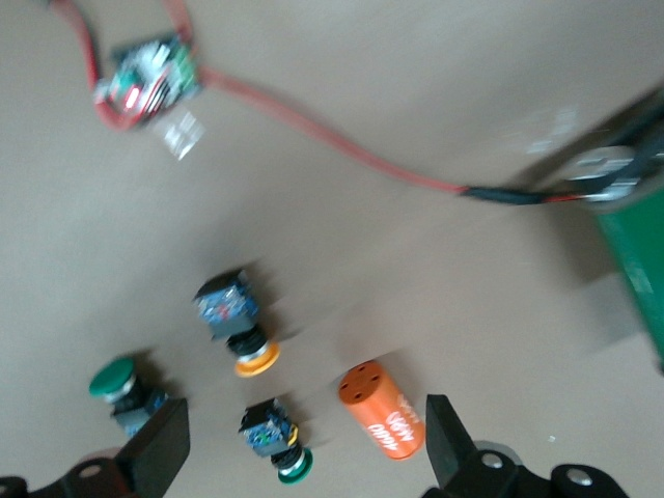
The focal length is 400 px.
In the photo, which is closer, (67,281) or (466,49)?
(466,49)

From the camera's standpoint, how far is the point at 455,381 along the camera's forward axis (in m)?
0.366

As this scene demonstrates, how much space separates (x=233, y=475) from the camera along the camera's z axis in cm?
42.5

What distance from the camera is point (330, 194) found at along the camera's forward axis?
0.289 metres

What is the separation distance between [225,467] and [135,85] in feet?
1.217

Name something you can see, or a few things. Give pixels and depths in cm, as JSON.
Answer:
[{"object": "yellow button", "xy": [237, 324], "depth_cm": 30.4}]

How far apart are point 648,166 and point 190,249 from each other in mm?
299

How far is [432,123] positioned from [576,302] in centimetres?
19.3

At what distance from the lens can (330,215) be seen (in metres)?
0.296

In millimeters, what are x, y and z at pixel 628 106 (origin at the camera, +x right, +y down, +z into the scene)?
(191, -96, 260)

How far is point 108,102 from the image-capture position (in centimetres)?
25.7

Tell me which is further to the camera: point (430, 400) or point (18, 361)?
point (18, 361)

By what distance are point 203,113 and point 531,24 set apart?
0.212m

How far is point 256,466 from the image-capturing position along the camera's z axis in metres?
0.418

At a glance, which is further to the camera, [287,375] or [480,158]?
[287,375]

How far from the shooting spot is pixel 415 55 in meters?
0.249

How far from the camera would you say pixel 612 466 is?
41.1 cm

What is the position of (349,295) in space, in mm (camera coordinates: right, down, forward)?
(11, 34, 327)
